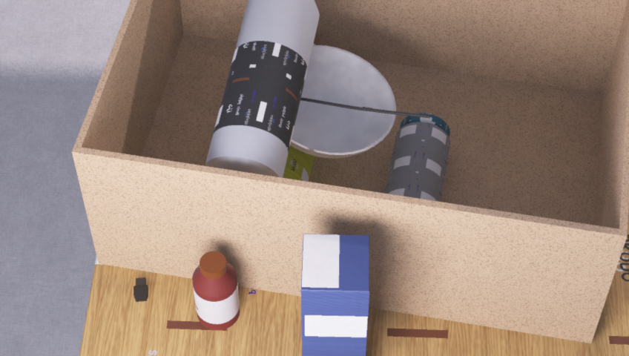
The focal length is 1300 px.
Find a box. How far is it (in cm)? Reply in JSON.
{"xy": [334, 294], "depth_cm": 133.8}
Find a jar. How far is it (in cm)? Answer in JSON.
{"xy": [420, 158], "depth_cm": 159.9}
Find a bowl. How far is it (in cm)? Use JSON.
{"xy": [339, 124], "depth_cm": 162.1}
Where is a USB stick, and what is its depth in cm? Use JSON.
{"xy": [141, 290], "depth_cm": 155.9}
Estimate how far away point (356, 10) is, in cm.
172.1
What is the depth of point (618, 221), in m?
1.376
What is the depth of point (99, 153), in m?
1.417
